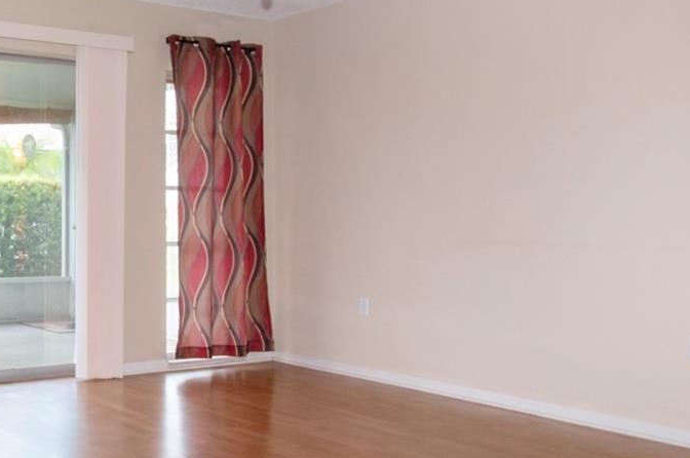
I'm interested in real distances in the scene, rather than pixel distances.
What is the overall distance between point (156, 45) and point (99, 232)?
4.54 feet

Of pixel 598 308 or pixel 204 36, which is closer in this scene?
pixel 598 308

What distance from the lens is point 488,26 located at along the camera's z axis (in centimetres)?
564

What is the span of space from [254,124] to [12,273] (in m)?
2.10

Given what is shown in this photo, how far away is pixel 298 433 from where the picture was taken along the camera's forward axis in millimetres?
4615

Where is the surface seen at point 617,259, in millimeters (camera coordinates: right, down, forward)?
(1349, 165, 5037)

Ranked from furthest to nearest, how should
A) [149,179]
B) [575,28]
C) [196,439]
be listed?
[149,179]
[575,28]
[196,439]

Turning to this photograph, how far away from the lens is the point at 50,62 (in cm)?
599

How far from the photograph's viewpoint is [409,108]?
6089mm

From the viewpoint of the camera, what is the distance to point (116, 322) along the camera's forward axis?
6.12 metres

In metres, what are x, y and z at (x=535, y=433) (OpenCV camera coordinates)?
(0.93, 1.03, 4.84)

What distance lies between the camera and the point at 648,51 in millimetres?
4934

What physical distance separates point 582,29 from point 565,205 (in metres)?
0.91

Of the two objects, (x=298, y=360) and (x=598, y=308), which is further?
(x=298, y=360)

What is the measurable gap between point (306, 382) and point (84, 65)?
8.37ft

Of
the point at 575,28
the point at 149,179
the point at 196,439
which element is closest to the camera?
the point at 196,439

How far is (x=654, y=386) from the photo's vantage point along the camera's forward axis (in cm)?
488

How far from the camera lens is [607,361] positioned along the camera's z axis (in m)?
5.06

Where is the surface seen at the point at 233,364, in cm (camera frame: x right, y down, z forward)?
(-81, 98, 671)

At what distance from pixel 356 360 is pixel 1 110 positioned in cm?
289

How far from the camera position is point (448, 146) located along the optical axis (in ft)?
19.2

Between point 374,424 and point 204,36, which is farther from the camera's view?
point 204,36

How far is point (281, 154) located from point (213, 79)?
30.7 inches
